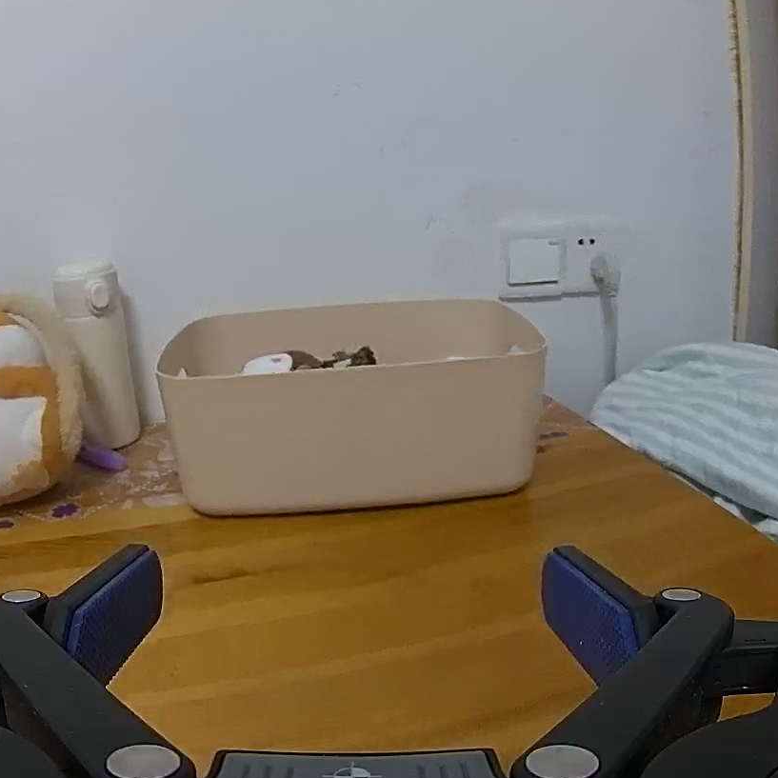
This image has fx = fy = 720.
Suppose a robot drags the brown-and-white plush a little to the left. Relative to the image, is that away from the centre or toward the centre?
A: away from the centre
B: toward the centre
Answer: A
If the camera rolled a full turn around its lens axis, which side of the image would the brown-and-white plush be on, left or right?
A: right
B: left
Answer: B
